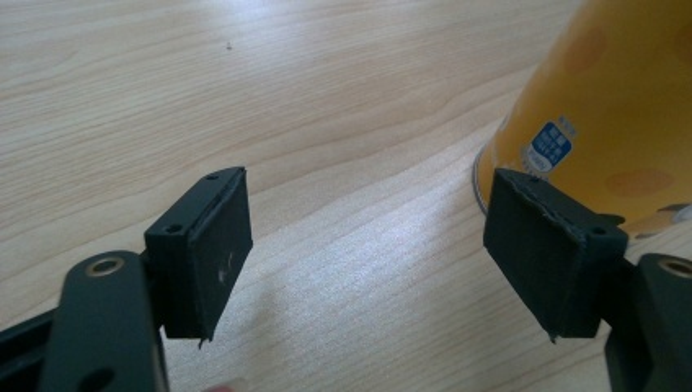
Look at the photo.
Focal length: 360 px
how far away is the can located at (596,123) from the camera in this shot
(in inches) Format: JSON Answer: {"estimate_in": 3.7}
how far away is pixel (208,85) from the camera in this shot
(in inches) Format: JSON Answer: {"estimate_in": 7.0}
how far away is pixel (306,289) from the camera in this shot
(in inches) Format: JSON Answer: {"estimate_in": 5.1}
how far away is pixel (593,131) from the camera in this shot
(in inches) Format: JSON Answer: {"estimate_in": 3.7}
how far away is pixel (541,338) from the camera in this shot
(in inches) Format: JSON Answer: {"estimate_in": 4.9}
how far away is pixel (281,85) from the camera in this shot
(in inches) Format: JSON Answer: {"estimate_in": 7.1}
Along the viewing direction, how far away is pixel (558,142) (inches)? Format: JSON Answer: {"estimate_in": 4.1}
